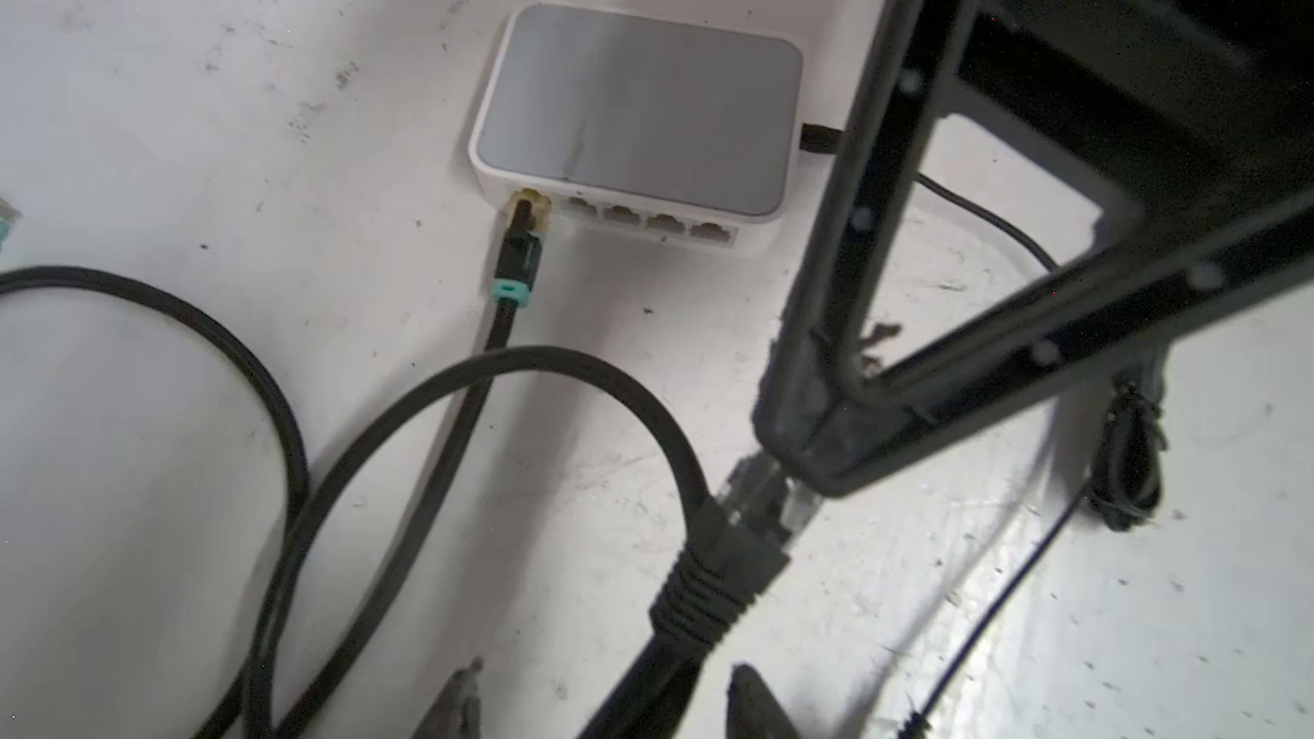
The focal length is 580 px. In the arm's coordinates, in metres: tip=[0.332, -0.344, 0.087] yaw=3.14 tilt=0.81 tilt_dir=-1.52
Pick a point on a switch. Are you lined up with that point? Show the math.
Switch: pixel (635, 110)
Going straight down, the gripper lands at: (608, 648)
Offset right in the image ≈ 0.012 m
Offset up in the image ≈ 0.151 m
Image right, in the arm's axes = (cos(yaw), sin(yaw)) = (cos(3.14), sin(3.14)) = (-1.000, 0.002)
Image up, in the arm's axes = (-sin(yaw), cos(yaw)) = (-0.002, -1.000)
Move = offset right × image right + offset up × image up = 0.012 × (-1.000, 0.002) + 0.151 × (-0.002, -1.000) = (-0.012, -0.151) m
Goal = tip + move = (0.332, -0.344) + (-0.012, -0.151) = (0.320, -0.495) m
Distance to move = √((-0.012)² + (-0.151)²) = 0.151 m
Lined up (within 0.02 m)? 0.151 ≥ 0.02, so no
